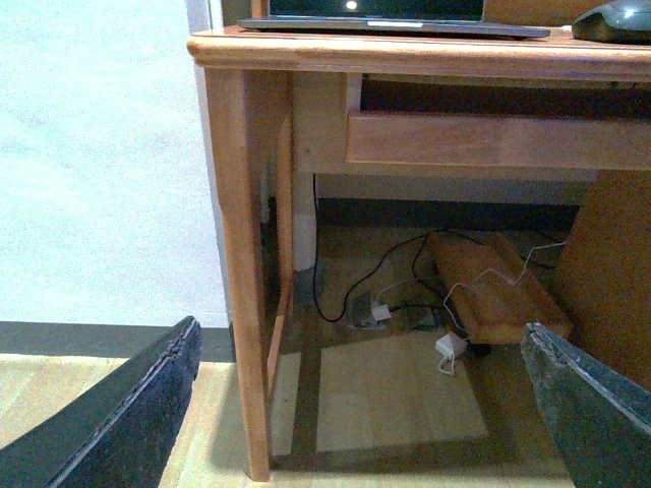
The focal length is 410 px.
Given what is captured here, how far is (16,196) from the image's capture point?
768 mm

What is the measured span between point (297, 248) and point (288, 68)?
0.758m

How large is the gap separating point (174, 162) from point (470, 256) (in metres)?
0.945

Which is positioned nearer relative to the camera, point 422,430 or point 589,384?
point 589,384

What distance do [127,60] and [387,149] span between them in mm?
492

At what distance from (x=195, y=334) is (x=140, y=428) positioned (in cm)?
2.7

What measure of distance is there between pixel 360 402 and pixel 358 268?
0.533 meters

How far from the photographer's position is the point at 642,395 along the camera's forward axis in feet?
0.243

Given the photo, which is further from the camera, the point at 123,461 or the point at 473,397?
the point at 473,397

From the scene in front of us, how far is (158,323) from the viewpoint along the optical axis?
94.0 cm

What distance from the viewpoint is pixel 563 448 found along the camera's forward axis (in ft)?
0.286

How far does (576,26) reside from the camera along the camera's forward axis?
458 millimetres

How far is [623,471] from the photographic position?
7.3 centimetres

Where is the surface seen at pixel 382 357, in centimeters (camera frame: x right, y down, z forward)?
(14.6, 27.2, 102.4)

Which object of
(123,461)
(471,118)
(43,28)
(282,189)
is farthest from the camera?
(282,189)

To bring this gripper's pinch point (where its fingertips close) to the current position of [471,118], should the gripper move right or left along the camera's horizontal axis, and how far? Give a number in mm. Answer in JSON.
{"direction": "right", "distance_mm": 128}

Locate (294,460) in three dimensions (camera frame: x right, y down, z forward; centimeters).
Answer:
(-6.0, 41.1, 78.9)

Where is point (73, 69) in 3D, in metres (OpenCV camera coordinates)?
(-0.405, -0.290, 0.648)

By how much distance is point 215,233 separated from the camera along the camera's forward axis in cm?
80.8

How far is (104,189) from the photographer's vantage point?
2.491ft

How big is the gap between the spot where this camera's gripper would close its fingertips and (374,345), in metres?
0.991

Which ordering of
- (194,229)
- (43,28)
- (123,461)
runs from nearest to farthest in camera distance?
(123,461) → (43,28) → (194,229)

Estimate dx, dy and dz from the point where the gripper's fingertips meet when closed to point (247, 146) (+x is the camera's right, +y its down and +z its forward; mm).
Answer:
(-89, -128, 319)

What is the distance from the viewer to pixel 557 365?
87 mm

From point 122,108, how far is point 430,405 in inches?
33.56

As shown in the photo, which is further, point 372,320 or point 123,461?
point 372,320

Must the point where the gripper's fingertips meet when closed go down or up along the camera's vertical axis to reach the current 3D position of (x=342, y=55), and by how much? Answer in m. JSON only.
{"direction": "up", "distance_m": 0.191}
